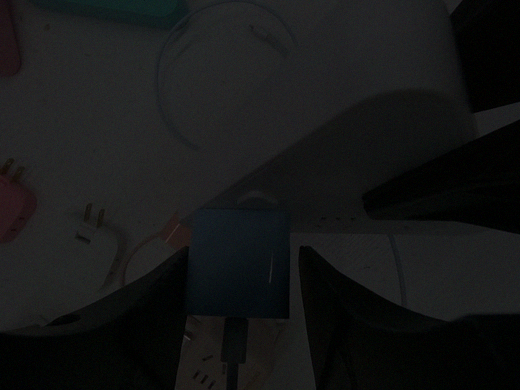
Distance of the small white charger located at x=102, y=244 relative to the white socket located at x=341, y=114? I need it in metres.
0.26 meters
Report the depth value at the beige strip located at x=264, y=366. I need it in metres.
0.22 meters
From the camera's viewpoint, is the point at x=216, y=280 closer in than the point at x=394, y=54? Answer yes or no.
No
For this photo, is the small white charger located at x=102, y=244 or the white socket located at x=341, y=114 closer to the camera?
The white socket
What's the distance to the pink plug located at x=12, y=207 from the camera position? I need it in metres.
0.27 meters
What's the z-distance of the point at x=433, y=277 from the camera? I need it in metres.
0.27 meters
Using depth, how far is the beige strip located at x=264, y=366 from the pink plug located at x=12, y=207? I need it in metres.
0.25 meters
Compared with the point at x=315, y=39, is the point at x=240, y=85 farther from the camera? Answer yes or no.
Yes
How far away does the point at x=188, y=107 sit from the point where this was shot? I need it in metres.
0.28 meters
